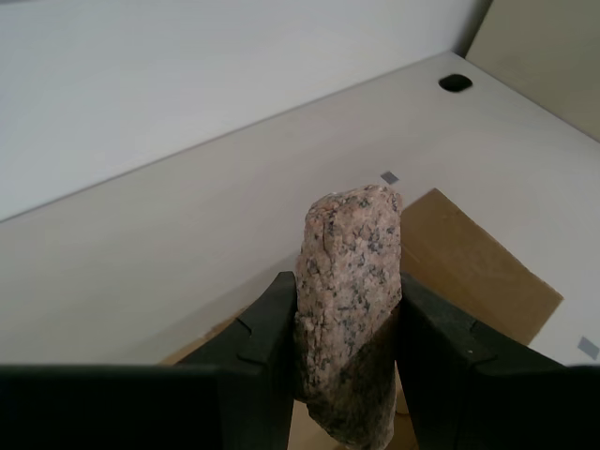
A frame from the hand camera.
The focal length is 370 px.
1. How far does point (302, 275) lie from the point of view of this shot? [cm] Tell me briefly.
8 centimetres or so.
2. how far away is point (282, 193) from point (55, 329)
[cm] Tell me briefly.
Estimated: 33 centimetres.
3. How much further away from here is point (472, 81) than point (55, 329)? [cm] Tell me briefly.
Roughly 39 centimetres.
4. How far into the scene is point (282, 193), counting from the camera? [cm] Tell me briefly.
The camera is 55 centimetres from point (282, 193).
